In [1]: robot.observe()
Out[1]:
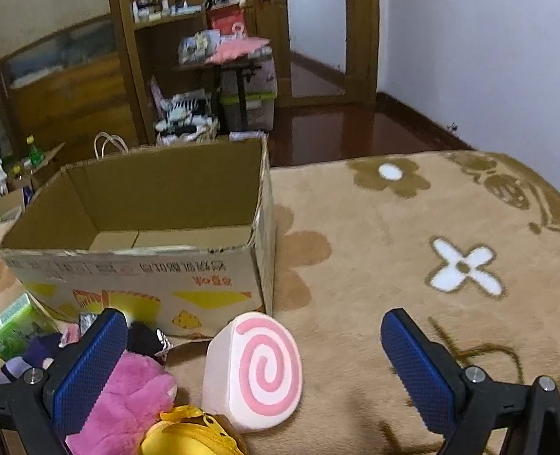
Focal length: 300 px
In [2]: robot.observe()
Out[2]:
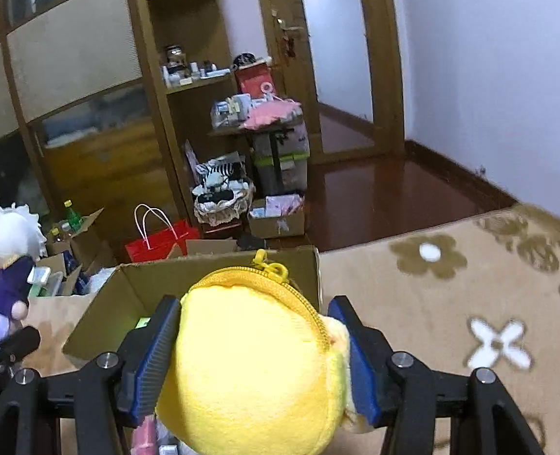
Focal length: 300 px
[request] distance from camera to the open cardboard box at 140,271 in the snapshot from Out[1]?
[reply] roughly 0.178 m
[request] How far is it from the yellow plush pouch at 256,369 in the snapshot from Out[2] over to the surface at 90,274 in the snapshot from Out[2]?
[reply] roughly 1.133 m
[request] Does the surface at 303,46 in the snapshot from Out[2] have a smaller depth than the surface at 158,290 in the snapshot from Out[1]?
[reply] no
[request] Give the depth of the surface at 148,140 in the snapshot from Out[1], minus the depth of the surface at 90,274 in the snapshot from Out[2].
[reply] 0.229 m
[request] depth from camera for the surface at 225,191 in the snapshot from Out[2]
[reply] roughly 1.255 m
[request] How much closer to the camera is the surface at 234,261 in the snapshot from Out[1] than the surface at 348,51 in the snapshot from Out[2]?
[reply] 1.506 m
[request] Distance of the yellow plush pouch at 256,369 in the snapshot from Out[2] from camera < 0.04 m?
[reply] no
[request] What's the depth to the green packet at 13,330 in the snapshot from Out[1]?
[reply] roughly 0.187 m
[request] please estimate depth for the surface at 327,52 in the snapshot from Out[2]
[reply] roughly 1.664 m
